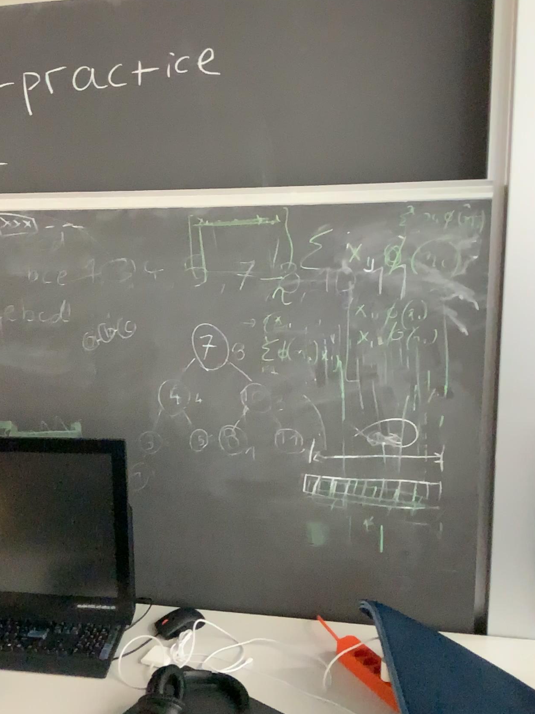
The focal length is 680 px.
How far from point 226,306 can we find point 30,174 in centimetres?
58

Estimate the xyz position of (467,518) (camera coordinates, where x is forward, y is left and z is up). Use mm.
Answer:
(1441, -416, -335)

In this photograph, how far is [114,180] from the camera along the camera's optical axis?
60.3 inches

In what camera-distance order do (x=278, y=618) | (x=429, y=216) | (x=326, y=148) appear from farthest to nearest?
(x=278, y=618) > (x=326, y=148) > (x=429, y=216)

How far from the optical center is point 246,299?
1.42 meters

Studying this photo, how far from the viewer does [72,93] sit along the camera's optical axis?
150 centimetres

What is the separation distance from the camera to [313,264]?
138 cm

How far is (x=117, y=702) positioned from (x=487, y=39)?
1.44 meters

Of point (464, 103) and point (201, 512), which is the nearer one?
point (464, 103)

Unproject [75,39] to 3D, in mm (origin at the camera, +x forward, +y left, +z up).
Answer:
(1475, 422, 699)

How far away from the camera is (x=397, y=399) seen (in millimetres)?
1410

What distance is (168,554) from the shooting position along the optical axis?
5.21 feet

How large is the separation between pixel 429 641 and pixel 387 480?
1.10 ft

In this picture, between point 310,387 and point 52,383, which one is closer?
point 310,387

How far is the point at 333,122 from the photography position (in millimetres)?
1417

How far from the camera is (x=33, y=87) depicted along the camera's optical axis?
4.98 ft

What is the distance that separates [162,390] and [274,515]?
37cm

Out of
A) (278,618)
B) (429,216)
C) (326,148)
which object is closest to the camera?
(429,216)

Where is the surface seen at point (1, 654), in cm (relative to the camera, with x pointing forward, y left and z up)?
(140, 54, -60)

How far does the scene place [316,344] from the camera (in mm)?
1413

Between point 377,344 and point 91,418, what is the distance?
26.1 inches

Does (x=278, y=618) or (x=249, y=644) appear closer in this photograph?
(x=249, y=644)

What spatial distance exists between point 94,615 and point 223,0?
1.30m
